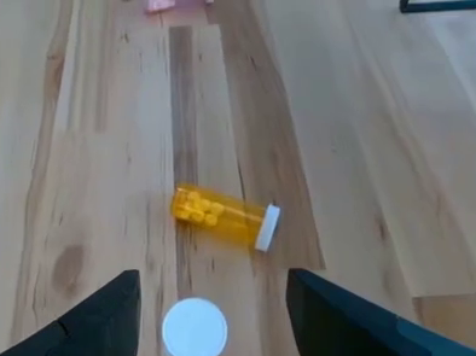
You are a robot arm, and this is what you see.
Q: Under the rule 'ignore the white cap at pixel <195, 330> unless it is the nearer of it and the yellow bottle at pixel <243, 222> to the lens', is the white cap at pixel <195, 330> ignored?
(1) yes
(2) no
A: (2) no
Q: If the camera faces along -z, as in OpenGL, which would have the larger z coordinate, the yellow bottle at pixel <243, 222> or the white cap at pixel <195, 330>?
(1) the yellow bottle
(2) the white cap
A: (2) the white cap
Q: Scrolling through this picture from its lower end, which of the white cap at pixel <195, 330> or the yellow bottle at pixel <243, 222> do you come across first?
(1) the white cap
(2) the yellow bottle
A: (1) the white cap
